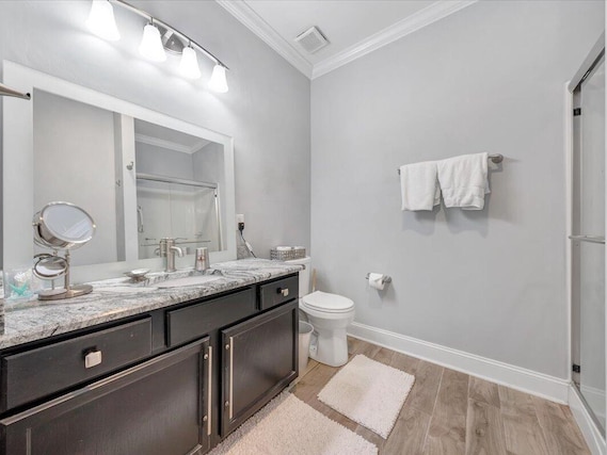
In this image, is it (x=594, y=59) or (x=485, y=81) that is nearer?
(x=594, y=59)

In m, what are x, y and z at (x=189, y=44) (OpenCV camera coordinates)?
(-0.71, -1.13, 1.49)

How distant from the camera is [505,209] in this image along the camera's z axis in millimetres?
1680

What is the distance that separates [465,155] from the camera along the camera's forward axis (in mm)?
1758

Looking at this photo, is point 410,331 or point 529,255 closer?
point 529,255

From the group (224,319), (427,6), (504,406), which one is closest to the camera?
(224,319)

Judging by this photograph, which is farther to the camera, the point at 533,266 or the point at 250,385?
the point at 533,266

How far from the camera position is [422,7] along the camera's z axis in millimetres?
1882

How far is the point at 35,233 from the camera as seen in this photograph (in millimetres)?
911

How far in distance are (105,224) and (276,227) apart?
1244 millimetres

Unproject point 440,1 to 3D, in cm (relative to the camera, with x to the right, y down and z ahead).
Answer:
(99, -166, 183)

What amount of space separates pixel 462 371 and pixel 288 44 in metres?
3.01

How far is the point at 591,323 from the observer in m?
1.31

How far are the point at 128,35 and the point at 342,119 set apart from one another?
1721 millimetres

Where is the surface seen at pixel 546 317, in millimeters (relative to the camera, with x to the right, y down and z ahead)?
(1501, 555, 1566)

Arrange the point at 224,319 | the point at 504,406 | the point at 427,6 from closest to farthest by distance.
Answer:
the point at 224,319 → the point at 504,406 → the point at 427,6

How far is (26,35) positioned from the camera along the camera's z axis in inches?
38.8

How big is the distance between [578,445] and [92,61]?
3000 mm

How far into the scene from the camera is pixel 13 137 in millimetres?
949

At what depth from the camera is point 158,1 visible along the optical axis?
1387 mm

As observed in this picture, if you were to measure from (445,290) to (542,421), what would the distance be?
2.65ft

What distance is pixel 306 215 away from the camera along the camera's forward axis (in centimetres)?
255

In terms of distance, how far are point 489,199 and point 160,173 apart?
2147 mm
